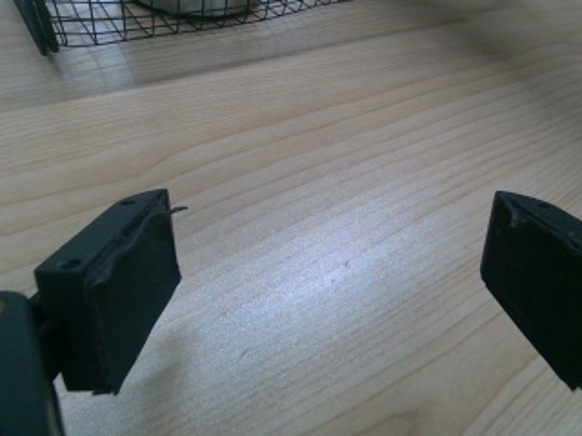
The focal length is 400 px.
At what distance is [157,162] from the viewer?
163 mm

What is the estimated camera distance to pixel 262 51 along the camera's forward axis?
219 millimetres

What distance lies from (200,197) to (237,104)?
58 millimetres

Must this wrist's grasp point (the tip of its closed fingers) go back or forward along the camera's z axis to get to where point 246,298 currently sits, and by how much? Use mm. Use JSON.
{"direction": "forward", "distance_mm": 25}

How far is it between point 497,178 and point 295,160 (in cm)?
10.5

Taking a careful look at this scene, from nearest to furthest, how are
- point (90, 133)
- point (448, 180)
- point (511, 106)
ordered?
point (90, 133), point (448, 180), point (511, 106)

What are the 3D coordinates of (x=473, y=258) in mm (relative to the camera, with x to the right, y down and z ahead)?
(77, 17, 164)

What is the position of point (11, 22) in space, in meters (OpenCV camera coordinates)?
(-0.135, -0.095, 0.195)

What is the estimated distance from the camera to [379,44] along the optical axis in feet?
0.813

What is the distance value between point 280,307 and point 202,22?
17.3 cm

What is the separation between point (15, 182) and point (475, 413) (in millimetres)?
180

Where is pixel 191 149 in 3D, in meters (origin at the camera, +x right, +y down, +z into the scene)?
(-0.042, -0.029, 0.170)

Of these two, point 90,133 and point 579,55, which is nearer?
point 90,133

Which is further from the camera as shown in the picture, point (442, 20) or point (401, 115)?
point (442, 20)

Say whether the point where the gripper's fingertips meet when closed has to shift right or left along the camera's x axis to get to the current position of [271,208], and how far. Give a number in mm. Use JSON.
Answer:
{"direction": "left", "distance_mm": 22}

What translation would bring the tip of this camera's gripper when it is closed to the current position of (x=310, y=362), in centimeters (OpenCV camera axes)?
(-0.8, 4.5, 1.7)

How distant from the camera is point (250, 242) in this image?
14.9 centimetres

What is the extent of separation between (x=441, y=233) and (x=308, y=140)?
0.241ft

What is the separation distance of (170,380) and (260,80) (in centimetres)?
14.9

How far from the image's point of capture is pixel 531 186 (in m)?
0.198

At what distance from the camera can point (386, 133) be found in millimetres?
200

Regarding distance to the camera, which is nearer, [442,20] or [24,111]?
[24,111]

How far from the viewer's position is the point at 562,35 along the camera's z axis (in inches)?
12.26

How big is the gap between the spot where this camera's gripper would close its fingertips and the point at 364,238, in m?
0.052

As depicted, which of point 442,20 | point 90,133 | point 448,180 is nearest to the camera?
point 90,133

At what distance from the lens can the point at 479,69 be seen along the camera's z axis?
255mm

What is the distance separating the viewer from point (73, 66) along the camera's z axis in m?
0.186
